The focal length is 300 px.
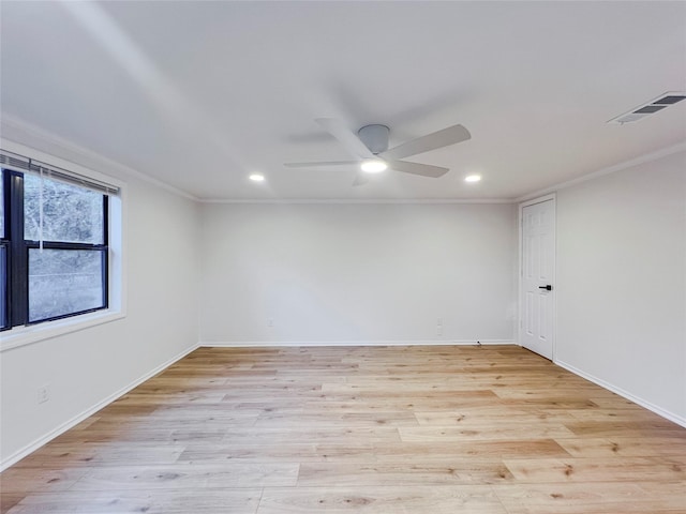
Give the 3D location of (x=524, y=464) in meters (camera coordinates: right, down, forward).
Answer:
(1.17, 1.33, 1.95)

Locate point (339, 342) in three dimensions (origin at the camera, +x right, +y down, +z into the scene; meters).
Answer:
(-0.06, 1.28, 4.55)

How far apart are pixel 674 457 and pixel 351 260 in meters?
3.53

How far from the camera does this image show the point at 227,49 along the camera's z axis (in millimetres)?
1292

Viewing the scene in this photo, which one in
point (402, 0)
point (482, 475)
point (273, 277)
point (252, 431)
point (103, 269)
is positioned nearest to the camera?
point (402, 0)

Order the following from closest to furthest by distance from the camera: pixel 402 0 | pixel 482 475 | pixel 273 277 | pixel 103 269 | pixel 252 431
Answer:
1. pixel 402 0
2. pixel 482 475
3. pixel 252 431
4. pixel 103 269
5. pixel 273 277

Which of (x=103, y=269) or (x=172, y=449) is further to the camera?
(x=103, y=269)

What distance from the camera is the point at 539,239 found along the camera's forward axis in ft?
13.4

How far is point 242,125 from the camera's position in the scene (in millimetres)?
2018

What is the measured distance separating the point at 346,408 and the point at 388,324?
203 cm

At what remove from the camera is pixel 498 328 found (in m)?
4.59

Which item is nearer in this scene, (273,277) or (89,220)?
(89,220)

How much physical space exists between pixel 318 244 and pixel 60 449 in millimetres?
3304

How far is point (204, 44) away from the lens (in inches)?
49.5

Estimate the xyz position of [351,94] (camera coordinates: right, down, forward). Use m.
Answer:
(0.04, -0.88, 1.64)

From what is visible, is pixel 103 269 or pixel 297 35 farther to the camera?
pixel 103 269

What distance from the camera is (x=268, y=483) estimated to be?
70.6 inches

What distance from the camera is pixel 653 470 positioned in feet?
6.21

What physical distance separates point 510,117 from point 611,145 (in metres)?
1.17

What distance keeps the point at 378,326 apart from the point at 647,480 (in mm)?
3046

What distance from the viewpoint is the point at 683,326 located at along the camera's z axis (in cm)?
241

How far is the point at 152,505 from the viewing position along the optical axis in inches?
64.2

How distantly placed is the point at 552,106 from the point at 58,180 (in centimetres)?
345
